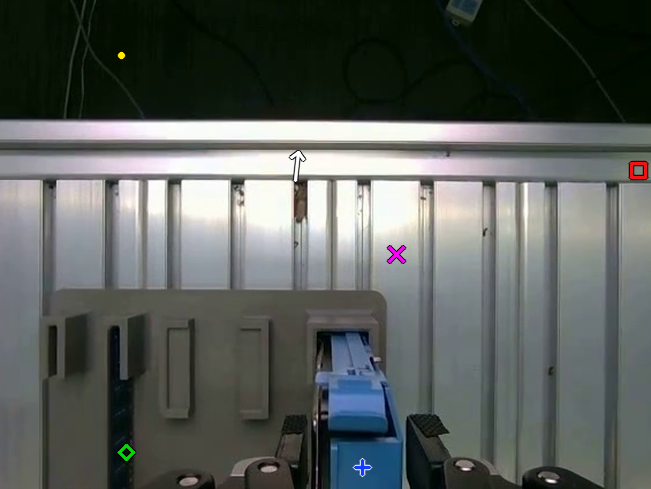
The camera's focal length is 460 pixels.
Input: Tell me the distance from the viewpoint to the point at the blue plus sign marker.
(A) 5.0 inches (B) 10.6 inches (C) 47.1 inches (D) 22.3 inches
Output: (A)
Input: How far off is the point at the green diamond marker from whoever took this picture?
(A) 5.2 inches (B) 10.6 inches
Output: (B)
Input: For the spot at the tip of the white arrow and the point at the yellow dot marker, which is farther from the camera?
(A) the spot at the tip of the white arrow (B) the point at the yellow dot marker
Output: (B)
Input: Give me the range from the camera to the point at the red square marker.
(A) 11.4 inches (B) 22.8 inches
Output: (A)
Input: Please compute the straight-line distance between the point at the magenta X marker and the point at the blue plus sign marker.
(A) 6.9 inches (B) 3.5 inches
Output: (A)
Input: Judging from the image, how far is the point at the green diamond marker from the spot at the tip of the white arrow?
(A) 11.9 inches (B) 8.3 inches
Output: (B)
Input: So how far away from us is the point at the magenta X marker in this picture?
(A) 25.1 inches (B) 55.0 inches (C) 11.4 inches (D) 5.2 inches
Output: (C)
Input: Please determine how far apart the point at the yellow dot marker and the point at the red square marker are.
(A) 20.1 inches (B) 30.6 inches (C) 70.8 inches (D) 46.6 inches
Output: (D)
